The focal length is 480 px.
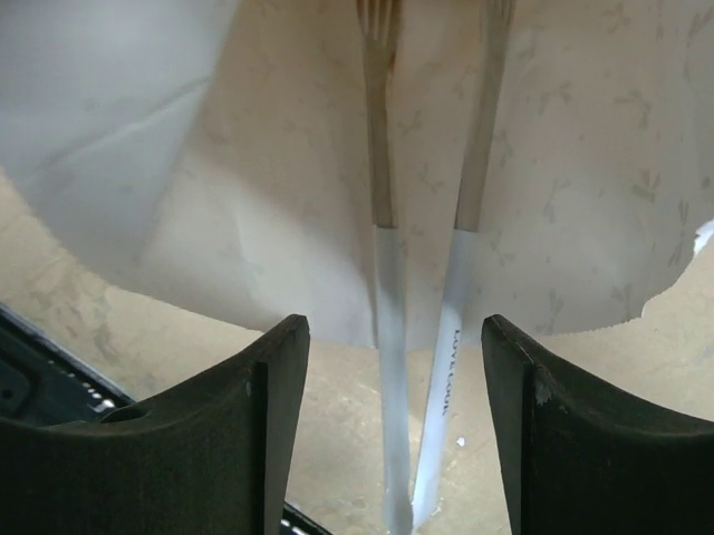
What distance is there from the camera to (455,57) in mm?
220

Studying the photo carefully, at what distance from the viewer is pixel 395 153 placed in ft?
0.792

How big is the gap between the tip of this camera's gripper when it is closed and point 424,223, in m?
0.110

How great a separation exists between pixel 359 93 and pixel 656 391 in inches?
9.91

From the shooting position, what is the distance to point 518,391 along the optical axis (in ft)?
0.333

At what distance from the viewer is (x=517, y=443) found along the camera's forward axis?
10.4 centimetres

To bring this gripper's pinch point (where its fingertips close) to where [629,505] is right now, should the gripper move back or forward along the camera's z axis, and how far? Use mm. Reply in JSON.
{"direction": "back", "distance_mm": 93}

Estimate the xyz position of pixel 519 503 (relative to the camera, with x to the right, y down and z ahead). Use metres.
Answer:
(0.036, 0.052, 0.102)

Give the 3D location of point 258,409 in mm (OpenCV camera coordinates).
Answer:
(-19, 28, 97)

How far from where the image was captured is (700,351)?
279 millimetres

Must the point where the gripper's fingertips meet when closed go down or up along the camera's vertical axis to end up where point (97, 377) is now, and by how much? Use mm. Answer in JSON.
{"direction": "down", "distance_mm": 50}

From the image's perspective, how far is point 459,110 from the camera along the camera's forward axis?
22.4 centimetres

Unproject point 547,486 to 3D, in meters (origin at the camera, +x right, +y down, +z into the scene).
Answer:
(0.034, 0.039, 0.082)

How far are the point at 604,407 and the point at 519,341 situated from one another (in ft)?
0.129

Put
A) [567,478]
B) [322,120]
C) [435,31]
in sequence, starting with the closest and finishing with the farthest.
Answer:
[567,478]
[435,31]
[322,120]

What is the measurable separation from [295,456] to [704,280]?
27.7cm

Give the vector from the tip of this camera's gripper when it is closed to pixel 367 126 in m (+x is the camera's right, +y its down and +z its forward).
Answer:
(-0.007, -0.088, 0.092)

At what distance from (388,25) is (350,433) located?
23.0 centimetres

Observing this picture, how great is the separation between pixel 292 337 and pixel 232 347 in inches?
7.41

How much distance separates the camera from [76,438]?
4.6cm

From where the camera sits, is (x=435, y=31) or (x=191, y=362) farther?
(x=191, y=362)

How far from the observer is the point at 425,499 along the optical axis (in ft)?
0.962

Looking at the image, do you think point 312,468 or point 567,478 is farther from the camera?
point 312,468

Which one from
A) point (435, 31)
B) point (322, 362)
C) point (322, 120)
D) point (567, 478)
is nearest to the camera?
point (567, 478)

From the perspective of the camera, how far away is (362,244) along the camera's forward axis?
10.30 inches

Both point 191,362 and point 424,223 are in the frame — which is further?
point 191,362

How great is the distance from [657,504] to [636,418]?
0.019 m
